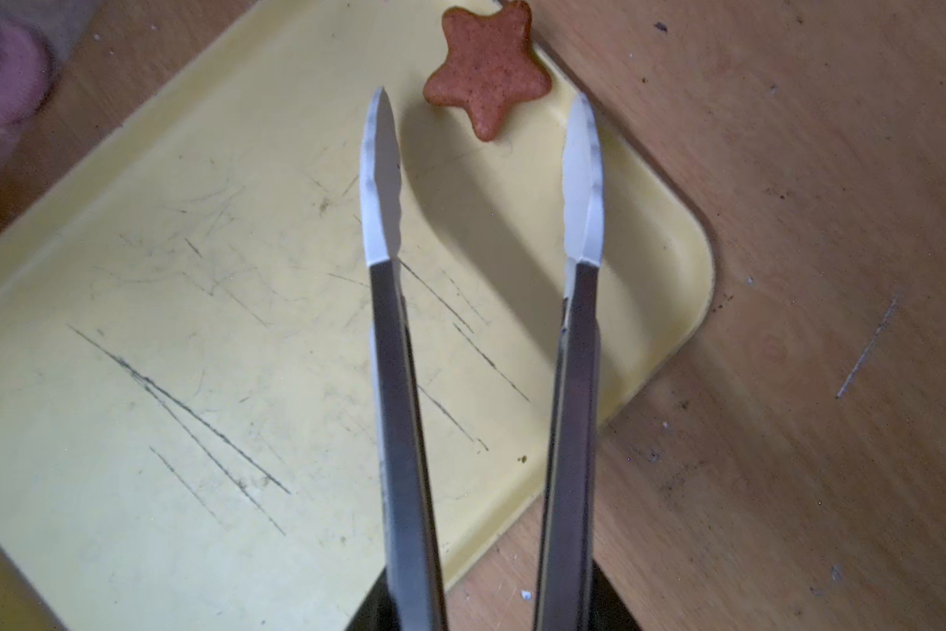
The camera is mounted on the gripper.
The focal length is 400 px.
How much do the fingers need to go left or right to get in line with the yellow tray located at (146, 431)? Use a full sentence. Measured sideways from the fingers, the position of the yellow tray located at (146, 431) is 14.2 centimeters to the left.
Project the fingertip-to-brown star cookie located at (486, 75) vector onto the approach axis: how long is it? Use a full sentence. Along the gripper's pointing direction, the brown star cookie located at (486, 75) lies ahead of the fingertips by 13.5 centimeters.
gripper cam: up or down to line up with the brown star cookie located at (486, 75)? Use a full sentence. Seen from the hand camera, aiming at the brown star cookie located at (486, 75) calls for a shift up.
